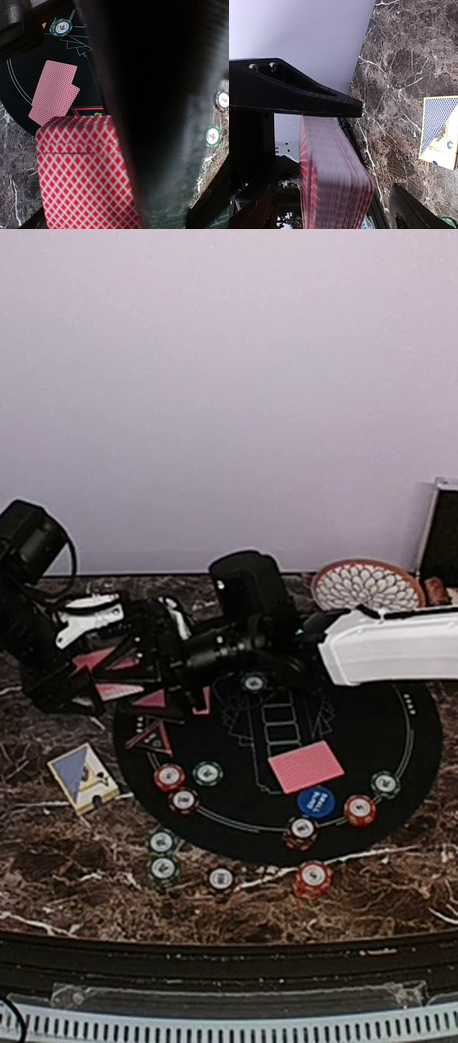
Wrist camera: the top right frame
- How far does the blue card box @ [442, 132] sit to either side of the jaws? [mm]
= 138 right
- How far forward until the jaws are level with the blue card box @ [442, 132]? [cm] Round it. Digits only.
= 9
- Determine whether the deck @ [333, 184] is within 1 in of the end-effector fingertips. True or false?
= False
